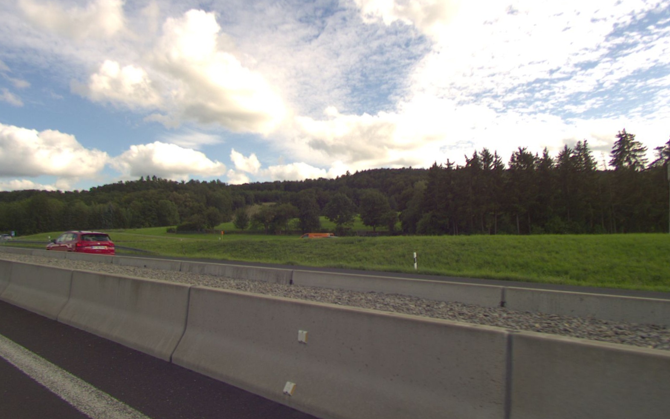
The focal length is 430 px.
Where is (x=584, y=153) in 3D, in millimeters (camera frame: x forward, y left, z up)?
(75133, -42725, 9171)

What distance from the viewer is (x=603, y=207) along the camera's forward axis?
236 feet

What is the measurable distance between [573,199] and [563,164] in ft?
20.5

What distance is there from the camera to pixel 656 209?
72333 mm

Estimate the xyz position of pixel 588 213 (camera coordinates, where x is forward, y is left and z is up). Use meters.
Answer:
(71.69, -41.54, -0.75)

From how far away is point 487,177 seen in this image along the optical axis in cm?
7506

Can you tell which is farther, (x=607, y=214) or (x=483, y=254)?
(x=607, y=214)

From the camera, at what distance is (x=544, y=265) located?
20.4 metres

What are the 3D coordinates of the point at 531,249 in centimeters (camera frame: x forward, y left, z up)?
(2326, -1053, -210)

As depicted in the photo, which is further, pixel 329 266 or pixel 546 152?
pixel 546 152

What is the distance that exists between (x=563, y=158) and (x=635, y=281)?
6609 centimetres

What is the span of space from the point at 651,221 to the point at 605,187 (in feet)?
30.3

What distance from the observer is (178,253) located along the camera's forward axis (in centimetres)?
3877

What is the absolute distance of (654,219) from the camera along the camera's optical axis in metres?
77.9

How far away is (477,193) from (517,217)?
8.82m

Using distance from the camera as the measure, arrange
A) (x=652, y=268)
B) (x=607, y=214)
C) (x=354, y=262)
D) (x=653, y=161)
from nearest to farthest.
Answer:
(x=652, y=268) → (x=354, y=262) → (x=607, y=214) → (x=653, y=161)

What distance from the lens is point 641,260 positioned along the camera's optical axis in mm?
19280

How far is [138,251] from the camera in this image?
56.1 ft

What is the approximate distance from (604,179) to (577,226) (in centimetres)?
1089

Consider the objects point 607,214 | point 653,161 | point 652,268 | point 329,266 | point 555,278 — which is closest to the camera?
point 555,278

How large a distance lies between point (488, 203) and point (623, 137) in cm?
2572

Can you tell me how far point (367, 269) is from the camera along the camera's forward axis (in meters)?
21.4

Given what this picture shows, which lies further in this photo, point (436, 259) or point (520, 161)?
point (520, 161)
